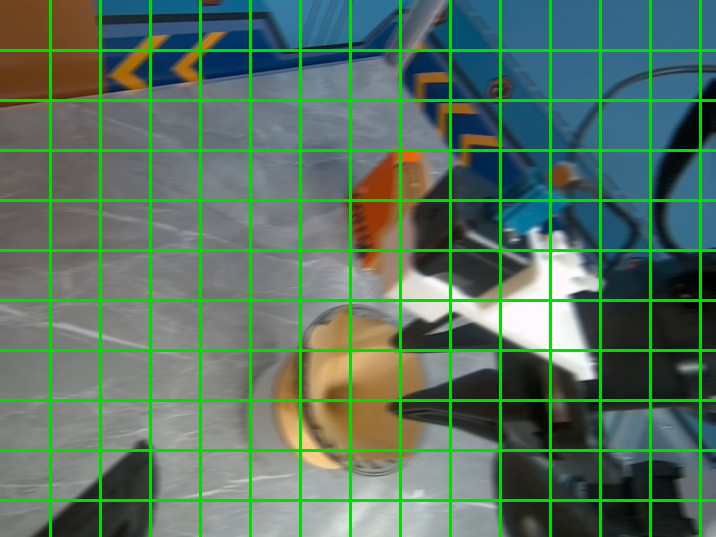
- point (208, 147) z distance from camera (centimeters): 45.3
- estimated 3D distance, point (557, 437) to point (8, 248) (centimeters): 44.8
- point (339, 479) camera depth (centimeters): 37.5
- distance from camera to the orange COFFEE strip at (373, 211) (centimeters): 47.9
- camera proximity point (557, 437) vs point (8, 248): point (557, 437)
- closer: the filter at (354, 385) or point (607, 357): point (607, 357)
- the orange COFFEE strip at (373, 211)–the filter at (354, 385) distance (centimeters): 24.8
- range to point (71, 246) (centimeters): 32.9
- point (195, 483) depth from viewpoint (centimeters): 30.9
